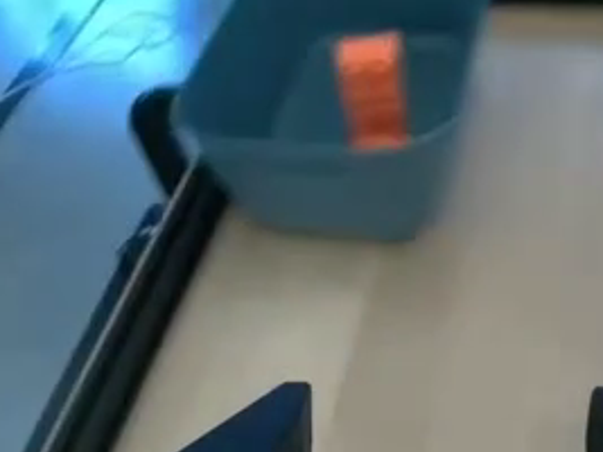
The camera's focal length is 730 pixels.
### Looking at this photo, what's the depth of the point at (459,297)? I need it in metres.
0.373 m

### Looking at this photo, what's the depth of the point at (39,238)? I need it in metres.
1.698 m

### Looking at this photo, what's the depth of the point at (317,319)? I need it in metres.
0.383 m

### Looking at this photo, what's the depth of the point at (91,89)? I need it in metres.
2.080 m

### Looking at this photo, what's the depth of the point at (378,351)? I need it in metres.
0.362 m

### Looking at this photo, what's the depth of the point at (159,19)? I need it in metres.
2.276 m

